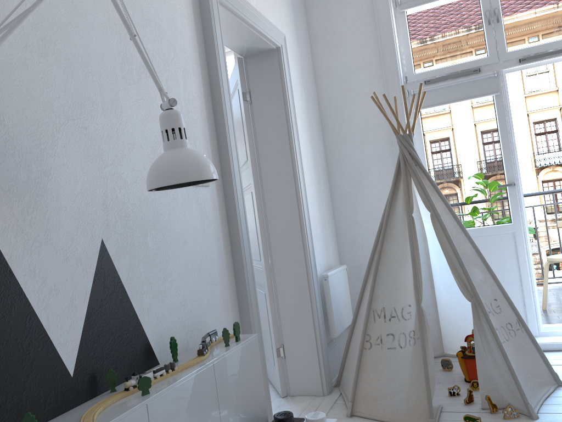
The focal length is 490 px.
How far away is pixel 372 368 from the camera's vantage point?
2524mm

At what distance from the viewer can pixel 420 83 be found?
267cm

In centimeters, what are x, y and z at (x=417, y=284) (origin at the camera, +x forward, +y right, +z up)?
(243, 68, -35)

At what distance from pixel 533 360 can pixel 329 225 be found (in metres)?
1.51

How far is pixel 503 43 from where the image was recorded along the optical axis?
328 cm

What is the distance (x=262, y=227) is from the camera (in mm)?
2931

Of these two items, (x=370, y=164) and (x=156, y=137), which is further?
(x=370, y=164)

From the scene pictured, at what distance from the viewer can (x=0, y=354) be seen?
3.44 ft

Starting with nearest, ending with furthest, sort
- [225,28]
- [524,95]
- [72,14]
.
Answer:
[72,14] < [225,28] < [524,95]

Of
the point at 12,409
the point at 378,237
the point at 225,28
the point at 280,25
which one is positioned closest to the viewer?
the point at 12,409

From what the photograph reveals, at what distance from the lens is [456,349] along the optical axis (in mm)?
3189

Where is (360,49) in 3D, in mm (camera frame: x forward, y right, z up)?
(3517, 577, 1193)

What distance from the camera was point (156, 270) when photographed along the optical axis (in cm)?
159

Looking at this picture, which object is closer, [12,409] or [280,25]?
[12,409]

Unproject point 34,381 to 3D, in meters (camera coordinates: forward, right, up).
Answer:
(1.12, -0.57, -0.38)

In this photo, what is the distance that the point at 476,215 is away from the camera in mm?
3382

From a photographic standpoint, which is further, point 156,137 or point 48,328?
point 156,137

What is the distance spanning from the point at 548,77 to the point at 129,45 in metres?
25.7

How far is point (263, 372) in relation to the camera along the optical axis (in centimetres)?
210

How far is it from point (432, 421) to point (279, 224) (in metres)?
1.32

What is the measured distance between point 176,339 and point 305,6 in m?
2.89

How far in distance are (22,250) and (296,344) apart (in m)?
2.00

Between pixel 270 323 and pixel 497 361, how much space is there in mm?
1268
